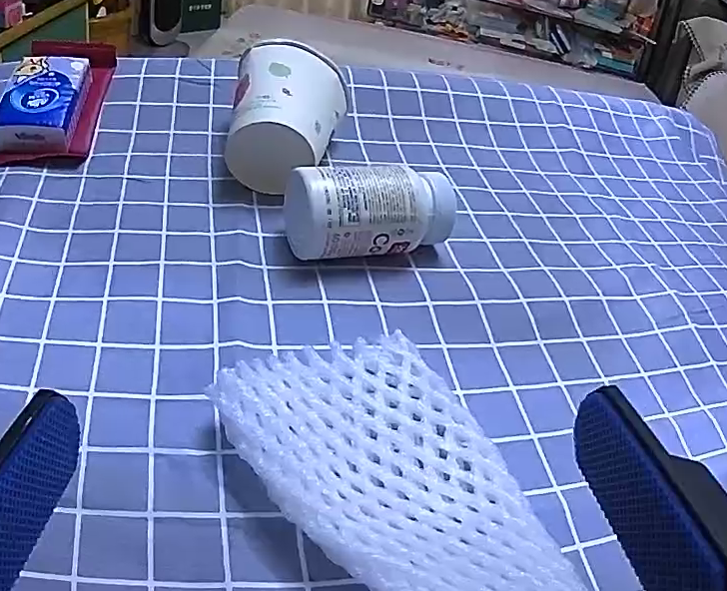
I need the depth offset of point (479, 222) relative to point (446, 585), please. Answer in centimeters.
19.9 cm
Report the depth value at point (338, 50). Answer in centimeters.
208.5 cm
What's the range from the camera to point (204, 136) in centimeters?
39.0 cm
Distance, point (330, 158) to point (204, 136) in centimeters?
8.6 cm
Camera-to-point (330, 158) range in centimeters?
40.0 cm
